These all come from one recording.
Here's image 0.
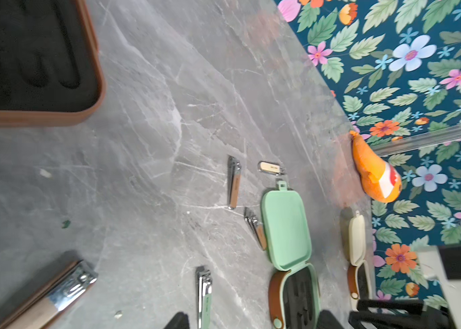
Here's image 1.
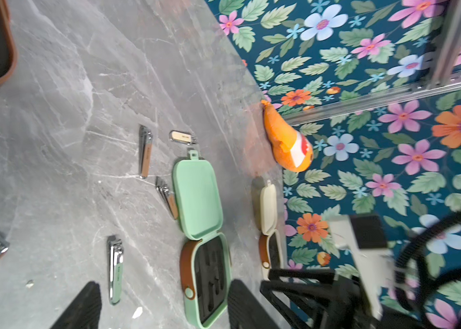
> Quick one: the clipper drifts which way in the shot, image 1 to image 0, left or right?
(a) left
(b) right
b
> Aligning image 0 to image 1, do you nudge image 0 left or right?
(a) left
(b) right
a
